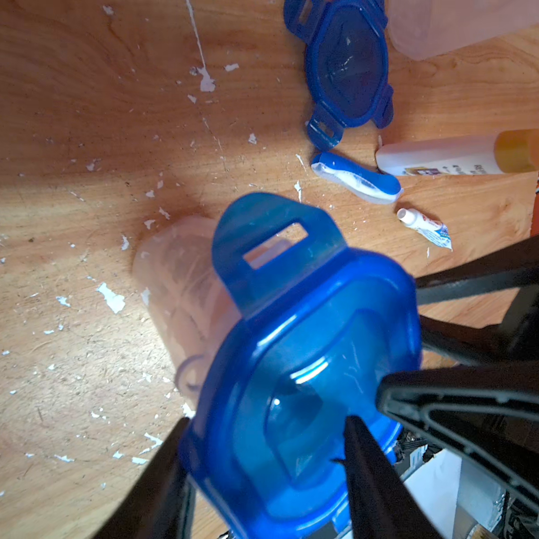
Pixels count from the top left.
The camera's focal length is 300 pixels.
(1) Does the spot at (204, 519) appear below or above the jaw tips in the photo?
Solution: Below.
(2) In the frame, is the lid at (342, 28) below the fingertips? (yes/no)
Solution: No.
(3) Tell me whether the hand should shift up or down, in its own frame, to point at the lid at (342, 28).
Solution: Up.
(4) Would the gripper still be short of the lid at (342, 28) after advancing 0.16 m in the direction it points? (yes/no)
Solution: Yes.
